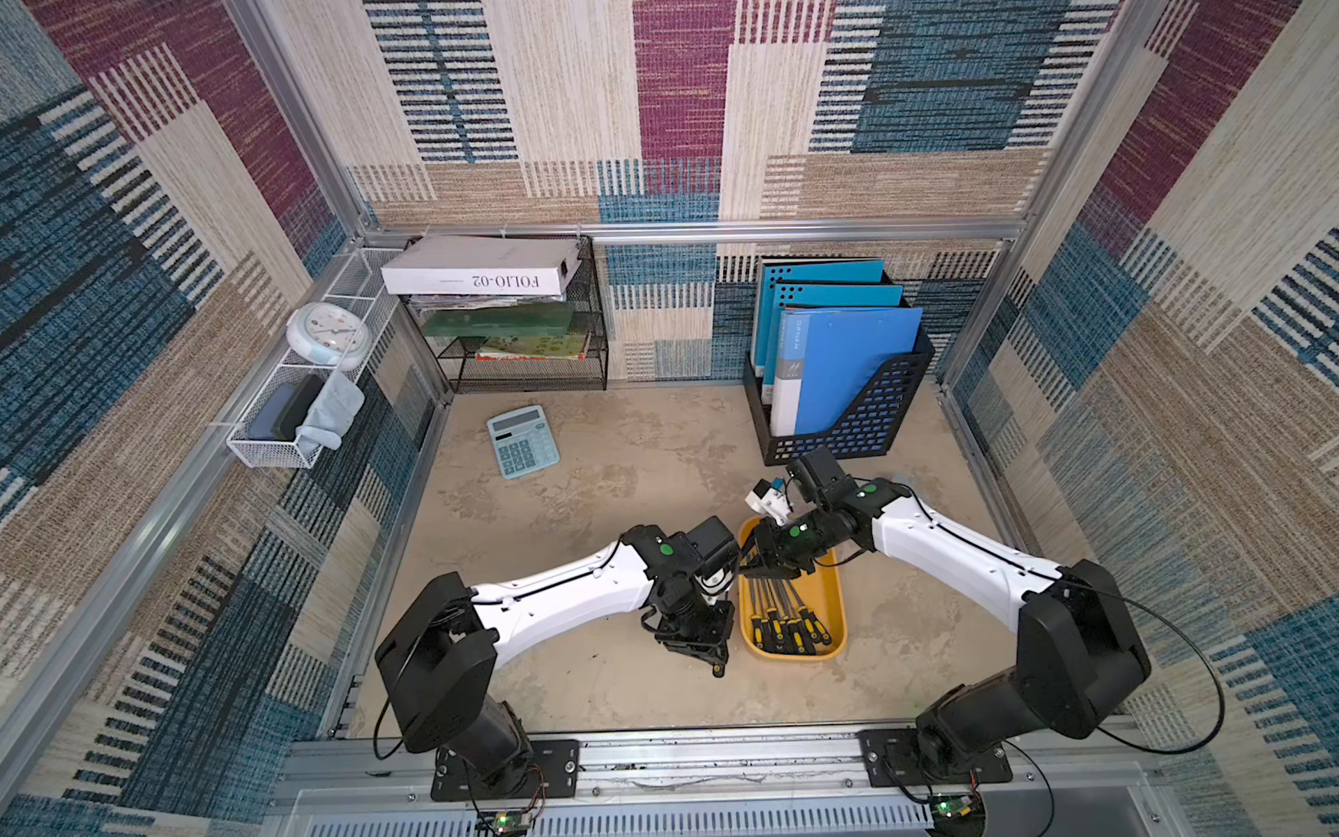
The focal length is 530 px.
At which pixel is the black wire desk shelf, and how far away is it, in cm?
(485, 307), 82.0 cm
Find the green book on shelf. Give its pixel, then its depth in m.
(542, 319), 1.032 m
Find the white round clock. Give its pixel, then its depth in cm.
(330, 334), 76.3 cm
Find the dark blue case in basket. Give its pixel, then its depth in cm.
(286, 405), 66.3 cm
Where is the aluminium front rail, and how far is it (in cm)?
(1056, 788), 72.9 cm
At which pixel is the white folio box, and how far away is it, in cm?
(548, 264), 78.7 cm
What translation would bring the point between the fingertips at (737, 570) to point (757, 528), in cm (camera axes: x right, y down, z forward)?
2.5, -7.2, -4.1
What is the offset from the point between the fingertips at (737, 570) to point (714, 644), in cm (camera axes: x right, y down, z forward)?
-4.5, 5.7, -14.1
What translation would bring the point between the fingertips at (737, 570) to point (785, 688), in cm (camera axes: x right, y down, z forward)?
7.7, 18.8, 1.8
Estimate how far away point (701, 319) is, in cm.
114.7
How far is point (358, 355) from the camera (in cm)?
77.4
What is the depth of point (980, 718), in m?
0.584
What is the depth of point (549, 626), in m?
0.484
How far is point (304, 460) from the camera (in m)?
0.658
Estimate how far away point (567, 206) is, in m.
0.933
